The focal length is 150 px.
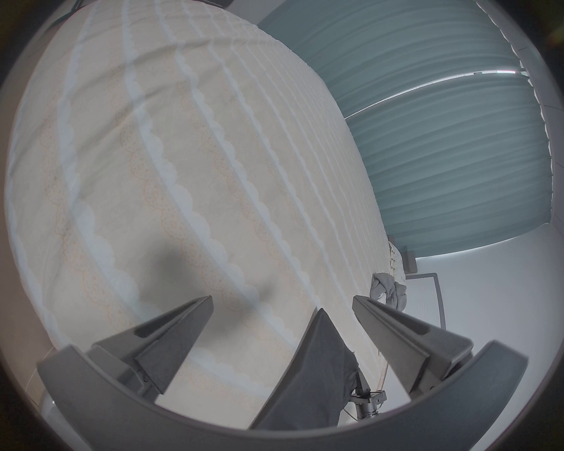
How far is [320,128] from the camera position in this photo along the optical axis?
0.42m

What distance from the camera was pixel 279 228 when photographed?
200 mm

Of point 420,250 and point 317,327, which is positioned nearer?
point 317,327

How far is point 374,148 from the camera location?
46.47 inches

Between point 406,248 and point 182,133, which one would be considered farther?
point 406,248

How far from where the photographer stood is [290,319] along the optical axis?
182 millimetres

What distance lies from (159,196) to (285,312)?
0.610 ft

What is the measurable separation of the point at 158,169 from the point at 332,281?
0.31 m

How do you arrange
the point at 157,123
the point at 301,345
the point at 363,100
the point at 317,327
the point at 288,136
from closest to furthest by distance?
the point at 157,123 < the point at 301,345 < the point at 317,327 < the point at 288,136 < the point at 363,100

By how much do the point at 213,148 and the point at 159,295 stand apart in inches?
5.90

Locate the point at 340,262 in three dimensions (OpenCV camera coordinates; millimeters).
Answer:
(133, 81, 325)

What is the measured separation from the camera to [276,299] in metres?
0.17

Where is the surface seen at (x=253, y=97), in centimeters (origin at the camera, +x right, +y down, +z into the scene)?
(-4.8, -22.0, 21.1)

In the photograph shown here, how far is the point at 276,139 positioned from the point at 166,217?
20.8 centimetres

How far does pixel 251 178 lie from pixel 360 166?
93.6 cm

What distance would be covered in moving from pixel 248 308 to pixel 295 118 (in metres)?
0.37

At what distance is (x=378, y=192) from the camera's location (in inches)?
53.60

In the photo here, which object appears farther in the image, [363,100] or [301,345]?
[363,100]

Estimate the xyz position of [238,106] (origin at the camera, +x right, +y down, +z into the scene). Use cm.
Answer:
(-6.2, -17.5, 18.4)

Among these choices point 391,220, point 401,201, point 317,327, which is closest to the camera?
point 317,327

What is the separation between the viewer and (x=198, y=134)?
0.444 feet

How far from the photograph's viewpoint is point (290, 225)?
0.22 m

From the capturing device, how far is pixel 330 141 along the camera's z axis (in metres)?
0.47
